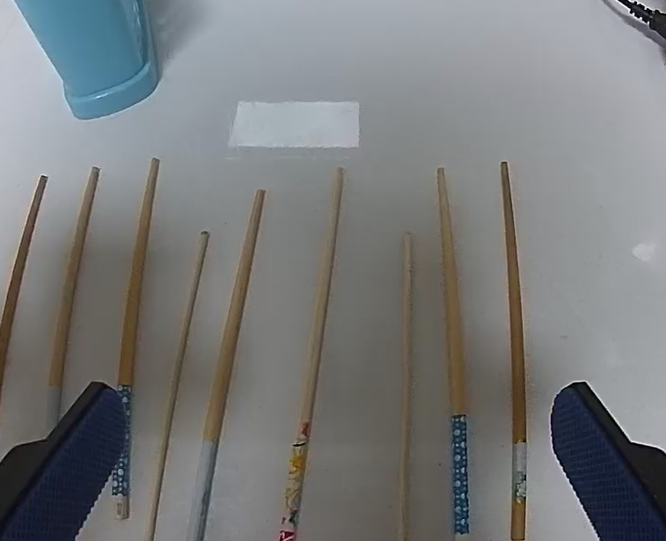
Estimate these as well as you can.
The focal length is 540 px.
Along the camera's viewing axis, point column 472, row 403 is 28 centimeters out.
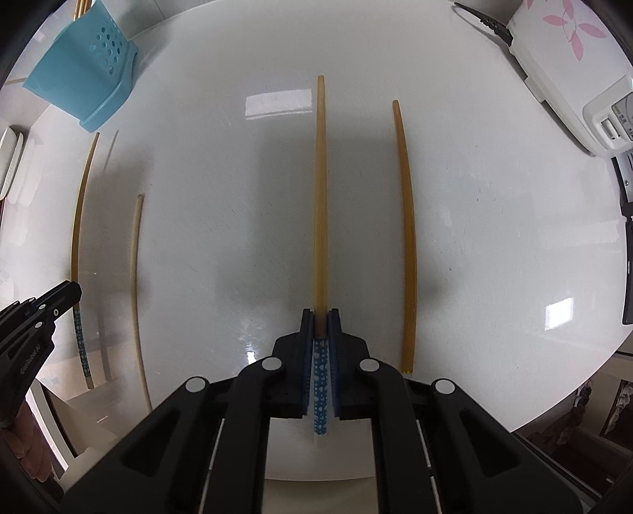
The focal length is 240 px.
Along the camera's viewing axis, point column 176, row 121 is 15 centimeters out.
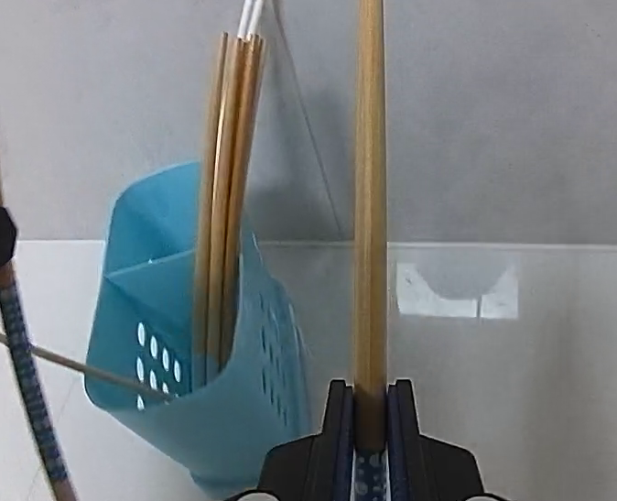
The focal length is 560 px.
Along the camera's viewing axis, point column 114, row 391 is 25 centimeters out.
